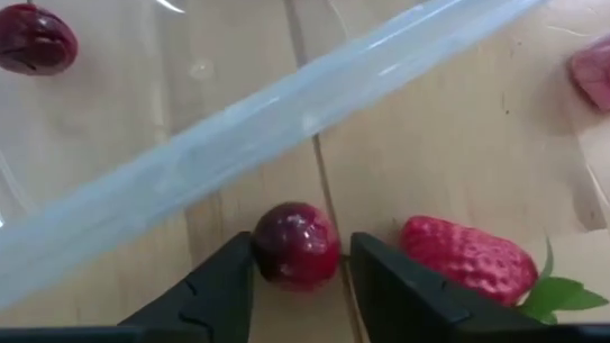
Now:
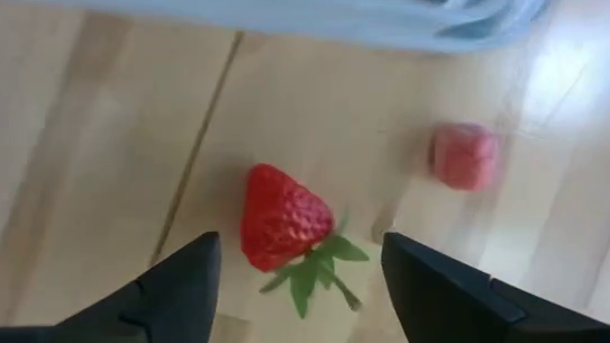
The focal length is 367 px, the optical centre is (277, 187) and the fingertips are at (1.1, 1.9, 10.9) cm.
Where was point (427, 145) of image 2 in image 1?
[571, 90]
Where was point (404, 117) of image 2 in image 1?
[523, 80]
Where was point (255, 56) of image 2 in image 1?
[338, 137]
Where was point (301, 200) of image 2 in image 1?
[482, 244]
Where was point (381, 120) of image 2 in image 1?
[500, 101]
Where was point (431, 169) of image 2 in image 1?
[597, 110]
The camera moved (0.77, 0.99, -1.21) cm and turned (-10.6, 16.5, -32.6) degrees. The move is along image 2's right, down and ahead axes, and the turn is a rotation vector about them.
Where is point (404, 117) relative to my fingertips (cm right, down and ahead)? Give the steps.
In image 1: (523, 80)
Lens distortion: small
Corrected for the turn = (523, 80) rotated by (10.6, -16.5, 32.6) degrees = (434, 137)
Shift in x = 434 - 404 = 30 px
Pixels from centre = 434 - 277 = 157 px
Depth = (focal length * move right - pixels from centre * move ahead) / shift = (367 * 0.77 - 157 * (-1.21)) / 30 = (282.59 - (-189.97)) / 30 = 472.56 / 30 = 15.8 cm
Right of the camera = (x - centre x) * depth / focal length = (404 - 277) * 15.8 / 367 = 5.5 cm
Down from the camera = (y - centre y) * depth / focal length = (117 - 187) * 15.8 / 367 = -3.0 cm
From the fingertips = (right, down, depth) - fingertips = (5.5, -3.0, 15.8) - (1.1, 1.9, 10.9) = (4.4, -4.9, 4.9) cm
Between the fingers? no
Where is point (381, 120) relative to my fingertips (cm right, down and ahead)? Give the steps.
In image 1: (500, 101)
Lens distortion: small
Corrected for the turn = (500, 101) rotated by (10.6, -16.5, 32.6) degrees = (409, 141)
Shift in x = 409 - 381 = 28 px
Pixels from centre = 409 - 277 = 132 px
Depth = (focal length * move right - pixels from centre * move ahead) / shift = (367 * 0.77 - 132 * (-1.21)) / 28 = (282.59 - (-159.72)) / 28 = 442.31 / 28 = 15.8 cm
Right of the camera = (x - centre x) * depth / focal length = (381 - 277) * 15.8 / 367 = 4.5 cm
Down from the camera = (y - centre y) * depth / focal length = (120 - 187) * 15.8 / 367 = -2.9 cm
From the fingertips = (right, down, depth) - fingertips = (4.5, -2.9, 15.8) - (1.1, 1.9, 10.9) = (3.4, -4.8, 4.9) cm
Between the fingers? no
